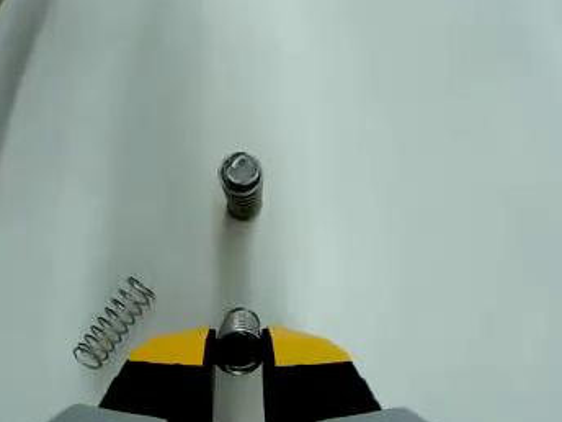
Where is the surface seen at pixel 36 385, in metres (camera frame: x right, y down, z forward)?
(-0.128, 0.102, 0.137)

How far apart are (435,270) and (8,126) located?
269 millimetres

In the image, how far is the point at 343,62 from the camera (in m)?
0.194

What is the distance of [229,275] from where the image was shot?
6.41 inches

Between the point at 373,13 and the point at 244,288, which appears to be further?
the point at 373,13

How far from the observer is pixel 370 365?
16.0cm

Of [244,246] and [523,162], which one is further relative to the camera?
[523,162]

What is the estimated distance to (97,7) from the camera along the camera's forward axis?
189 millimetres

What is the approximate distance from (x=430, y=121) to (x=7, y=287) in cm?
26.6

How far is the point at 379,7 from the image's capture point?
20.8 cm

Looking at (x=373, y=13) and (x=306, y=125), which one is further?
(x=373, y=13)

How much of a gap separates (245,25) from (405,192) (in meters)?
0.140

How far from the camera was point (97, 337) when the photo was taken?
0.146 metres

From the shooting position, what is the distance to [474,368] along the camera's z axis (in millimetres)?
163

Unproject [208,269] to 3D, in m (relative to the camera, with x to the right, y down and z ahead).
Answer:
(-0.034, 0.028, 0.162)

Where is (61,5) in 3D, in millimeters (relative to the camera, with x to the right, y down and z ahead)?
(-164, -153, 188)

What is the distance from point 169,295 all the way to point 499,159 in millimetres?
211

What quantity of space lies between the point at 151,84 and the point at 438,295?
200 millimetres

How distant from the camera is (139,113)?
0.575ft

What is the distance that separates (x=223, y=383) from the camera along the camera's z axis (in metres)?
0.151

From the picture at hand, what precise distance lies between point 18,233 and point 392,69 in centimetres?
24.5
